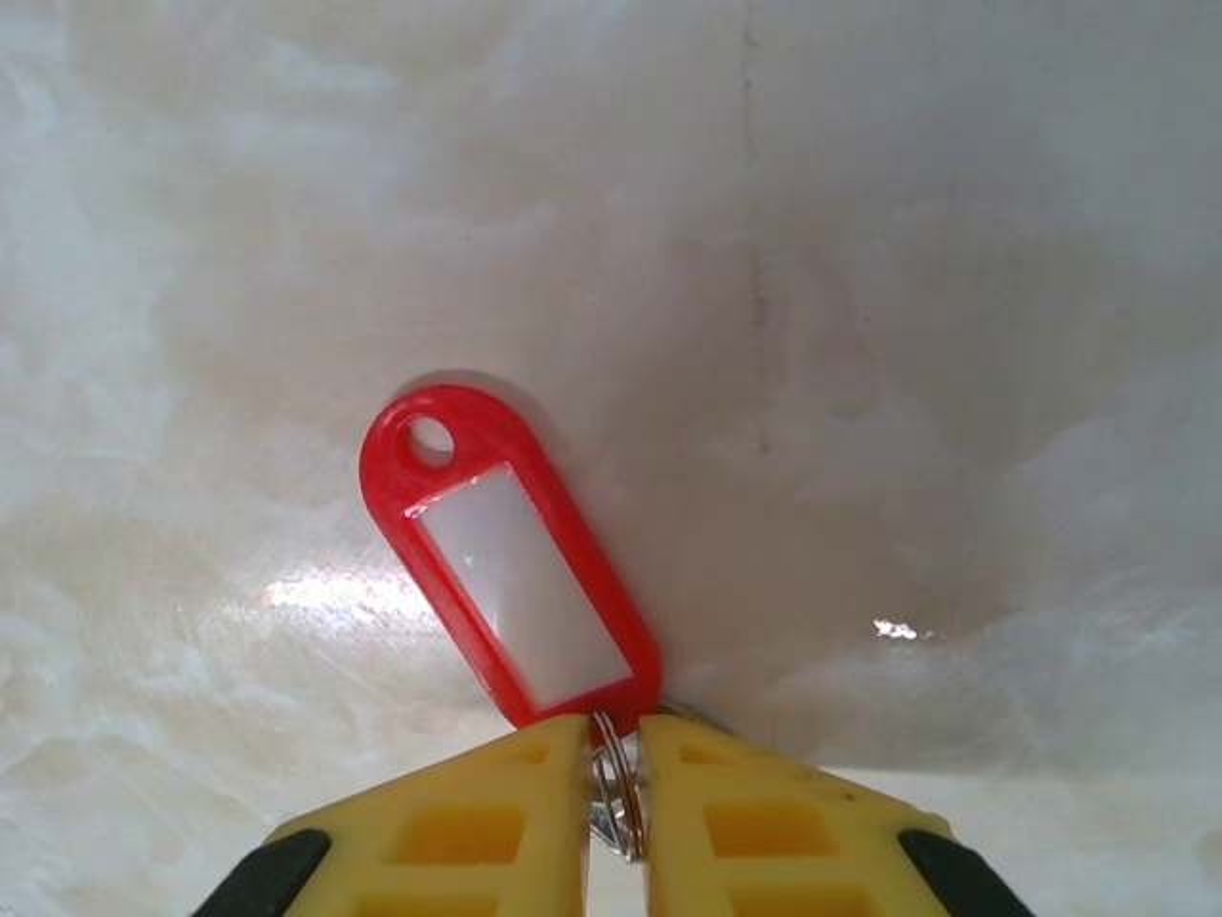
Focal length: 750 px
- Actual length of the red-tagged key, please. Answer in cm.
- 5.0 centimeters
